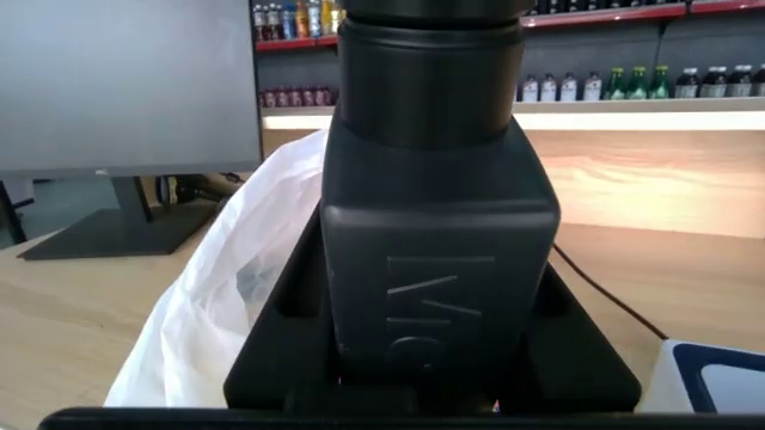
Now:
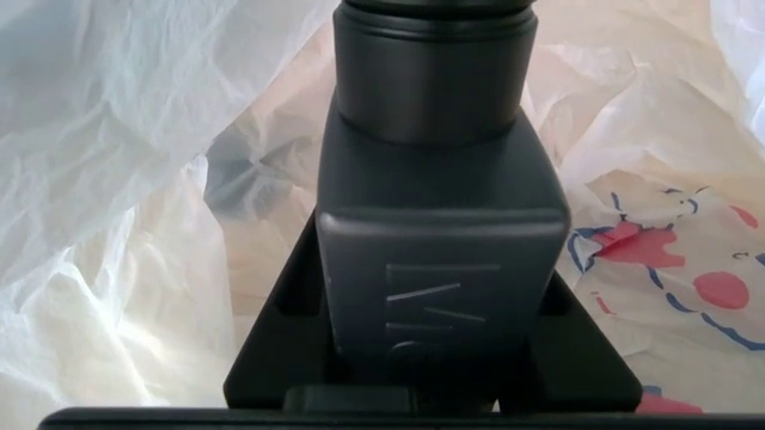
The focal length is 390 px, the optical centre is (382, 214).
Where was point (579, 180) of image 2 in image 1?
hidden
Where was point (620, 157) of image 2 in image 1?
hidden
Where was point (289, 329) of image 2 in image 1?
on the gripper
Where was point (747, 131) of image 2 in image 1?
hidden
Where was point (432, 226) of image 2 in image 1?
on the gripper
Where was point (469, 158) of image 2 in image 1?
on the gripper
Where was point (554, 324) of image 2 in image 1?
on the gripper
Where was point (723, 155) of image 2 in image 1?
hidden
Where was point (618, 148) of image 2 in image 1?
hidden
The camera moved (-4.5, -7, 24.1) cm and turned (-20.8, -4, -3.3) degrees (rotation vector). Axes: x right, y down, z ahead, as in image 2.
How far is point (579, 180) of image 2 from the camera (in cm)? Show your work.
Match in image 1: hidden, so can't triangulate
Depth ~ 22.3 cm
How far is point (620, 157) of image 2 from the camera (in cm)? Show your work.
Match in image 1: hidden, so can't triangulate
Depth ~ 19.8 cm
